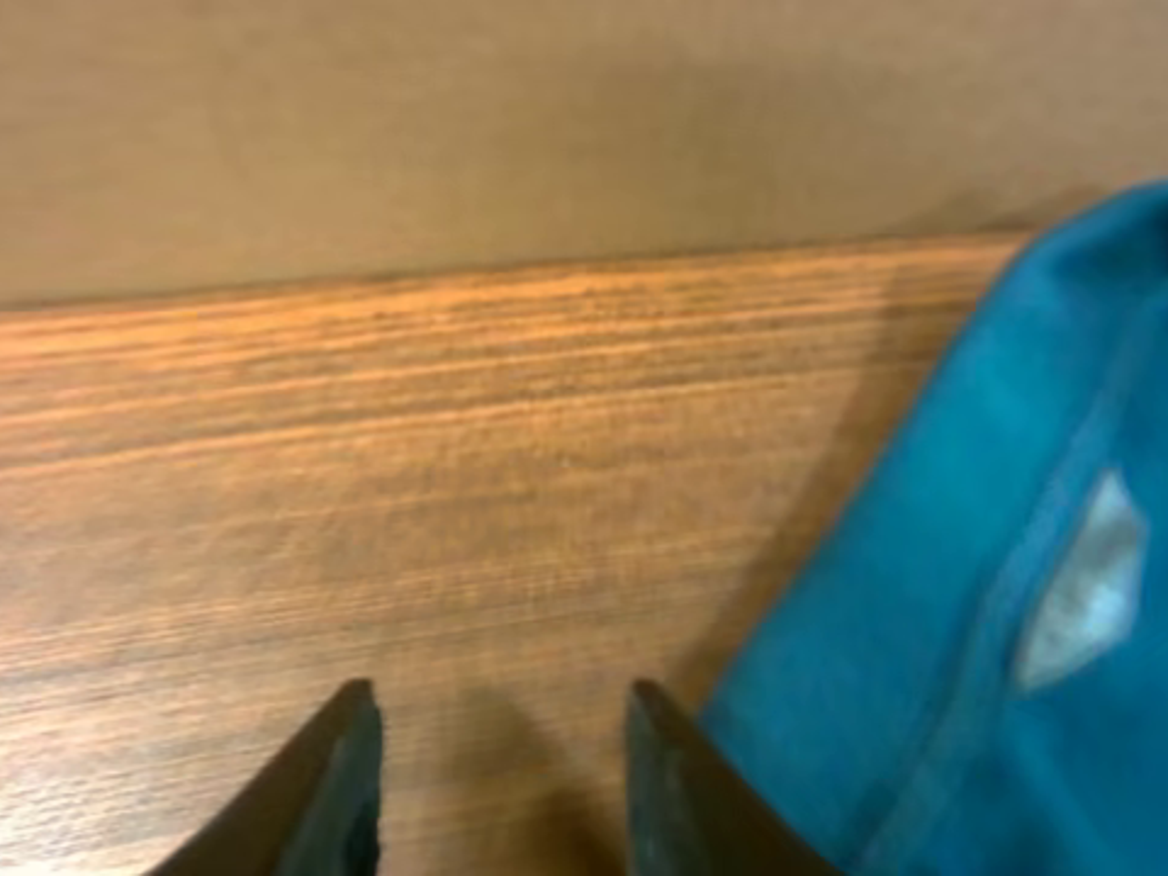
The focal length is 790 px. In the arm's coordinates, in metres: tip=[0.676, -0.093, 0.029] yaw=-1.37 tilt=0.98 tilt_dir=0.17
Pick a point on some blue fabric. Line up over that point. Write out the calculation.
Blue fabric: pixel (938, 770)
Going straight down, the gripper lands at: (495, 757)
Offset right in the image ≈ 0.064 m
Offset up in the image ≈ -0.003 m
Image right, in the arm's axes = (cos(yaw), sin(yaw)) = (cos(-1.37), sin(-1.37)) = (0.199, -0.980)
Image up, in the arm's axes = (-sin(yaw), cos(yaw)) = (0.980, 0.199)
Move = offset right * image right + offset up * image up = 0.064 * (0.199, -0.980) + (-0.003) * (0.980, 0.199) = (0.010, -0.063) m
New position = tip + move = (0.676, -0.093) + (0.010, -0.063) = (0.686, -0.156) m
Length of the move = sqrt(0.010^2 + (-0.063)^2) = 0.064 m
Lined up already (within 0.02 m)? 0.064 >= 0.02, so no
